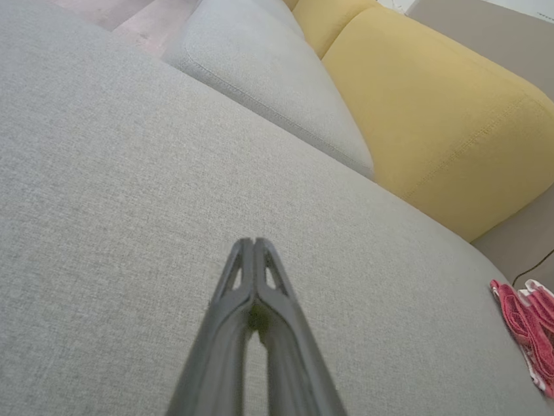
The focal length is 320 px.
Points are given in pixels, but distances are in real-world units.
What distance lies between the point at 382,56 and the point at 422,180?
0.587m

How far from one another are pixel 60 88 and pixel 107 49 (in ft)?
0.438

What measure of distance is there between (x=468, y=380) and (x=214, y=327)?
37.1 cm

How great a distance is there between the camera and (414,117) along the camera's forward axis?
87.4 cm

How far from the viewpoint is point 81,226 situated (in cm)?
19.1

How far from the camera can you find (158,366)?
17.2 cm

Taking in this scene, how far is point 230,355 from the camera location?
6.5 cm

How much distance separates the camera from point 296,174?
15.83 inches

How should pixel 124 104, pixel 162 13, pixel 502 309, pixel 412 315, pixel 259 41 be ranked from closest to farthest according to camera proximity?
pixel 124 104 < pixel 412 315 < pixel 502 309 < pixel 259 41 < pixel 162 13

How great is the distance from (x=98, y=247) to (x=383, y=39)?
4.255ft

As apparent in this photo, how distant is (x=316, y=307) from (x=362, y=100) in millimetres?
1006

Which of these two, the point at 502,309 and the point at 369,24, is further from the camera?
the point at 369,24

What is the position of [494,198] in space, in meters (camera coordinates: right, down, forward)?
(0.523, -0.022, 0.805)

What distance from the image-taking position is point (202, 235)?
24.3cm

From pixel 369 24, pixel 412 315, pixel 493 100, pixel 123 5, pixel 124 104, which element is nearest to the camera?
pixel 124 104

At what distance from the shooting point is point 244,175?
0.327 meters

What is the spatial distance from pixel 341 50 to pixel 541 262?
3.768ft

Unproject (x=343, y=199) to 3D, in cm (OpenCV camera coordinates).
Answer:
(8.6, -1.1, 43.2)

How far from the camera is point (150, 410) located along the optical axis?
0.159 meters

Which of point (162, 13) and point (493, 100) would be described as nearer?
point (493, 100)

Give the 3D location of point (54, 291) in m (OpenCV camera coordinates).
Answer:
(-0.120, 0.045, 0.161)

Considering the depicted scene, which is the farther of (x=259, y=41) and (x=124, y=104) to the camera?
(x=259, y=41)

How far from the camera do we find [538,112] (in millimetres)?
702
